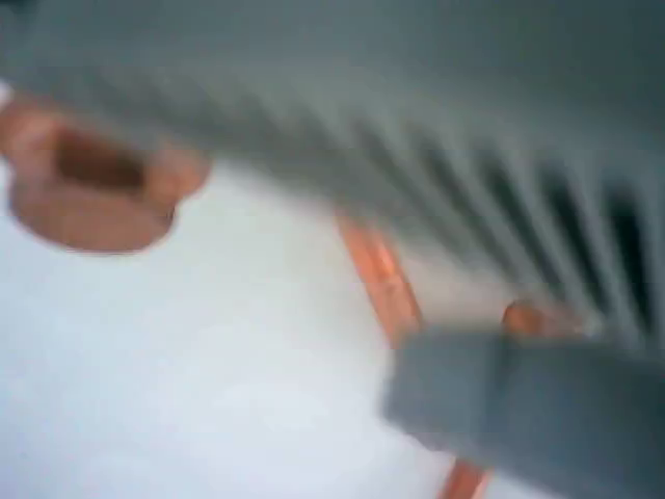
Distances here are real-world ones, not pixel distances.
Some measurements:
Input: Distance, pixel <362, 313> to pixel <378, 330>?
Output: 0.5 in
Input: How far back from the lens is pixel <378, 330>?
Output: 9.2 in
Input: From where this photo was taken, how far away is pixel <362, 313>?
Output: 9.4 in
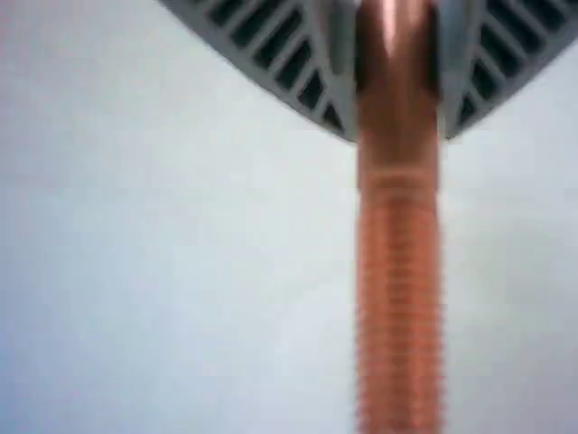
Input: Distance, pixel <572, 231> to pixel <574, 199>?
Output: 0.6 in
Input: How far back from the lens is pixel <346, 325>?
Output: 7.4 in
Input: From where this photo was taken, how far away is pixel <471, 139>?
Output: 5.5 in
